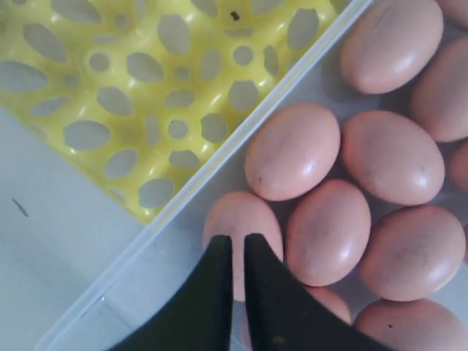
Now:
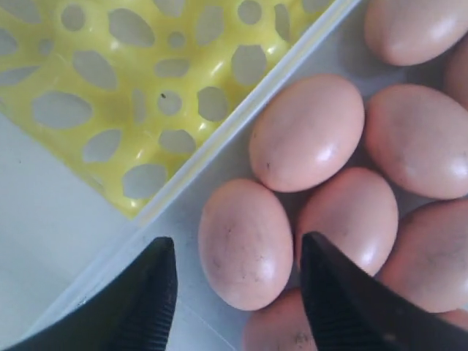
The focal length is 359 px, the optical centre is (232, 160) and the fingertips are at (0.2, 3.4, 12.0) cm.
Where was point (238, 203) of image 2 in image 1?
[236, 211]
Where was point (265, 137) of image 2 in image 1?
[258, 156]
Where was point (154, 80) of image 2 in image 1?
[164, 109]
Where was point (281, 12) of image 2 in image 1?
[270, 52]
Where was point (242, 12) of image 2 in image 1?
[236, 56]
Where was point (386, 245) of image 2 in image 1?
[360, 244]
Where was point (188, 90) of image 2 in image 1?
[193, 117]
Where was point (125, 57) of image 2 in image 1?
[140, 91]
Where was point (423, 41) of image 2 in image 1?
[389, 74]
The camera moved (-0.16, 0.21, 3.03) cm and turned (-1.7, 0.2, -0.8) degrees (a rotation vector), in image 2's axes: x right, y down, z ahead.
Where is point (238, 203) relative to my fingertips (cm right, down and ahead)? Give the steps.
In image 1: (236, 211)
Lens distortion: small
With the camera's turn undone = (236, 211) rotated by (1.7, -0.2, 0.8) degrees = (234, 200)
Shift in x = 234 - 238 = -4 px, too small to triangulate
Depth ~ 15.2 cm
Right of the camera = (x - centre x) * depth / focal length = (238 - 232) * 15.2 / 359 = 0.3 cm
Down from the camera = (y - centre y) * depth / focal length = (203 - 160) * 15.2 / 359 = 1.8 cm
Offset = (right, down, depth) - fingertips = (0.3, 1.8, 15.2) - (0.2, 3.4, 12.0) = (0.1, -1.6, 3.2) cm
Is that point where the fingertips would close? no
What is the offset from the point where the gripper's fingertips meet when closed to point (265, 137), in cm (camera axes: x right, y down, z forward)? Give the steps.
In image 1: (258, 156)
Lens distortion: small
With the camera's turn undone = (258, 156) rotated by (1.7, -0.2, 0.8) degrees = (257, 146)
Shift in y = 146 - 137 = 9 px, too small to triangulate
Depth ~ 14.9 cm
Right of the camera = (x - centre x) * depth / focal length = (265 - 232) * 14.9 / 359 = 1.4 cm
Down from the camera = (y - centre y) * depth / focal length = (137 - 160) * 14.9 / 359 = -1.0 cm
Offset = (right, down, depth) - fingertips = (1.4, -1.0, 14.9) - (0.2, 3.4, 12.0) = (1.2, -4.4, 2.9) cm
Is that point where the fingertips would close? no
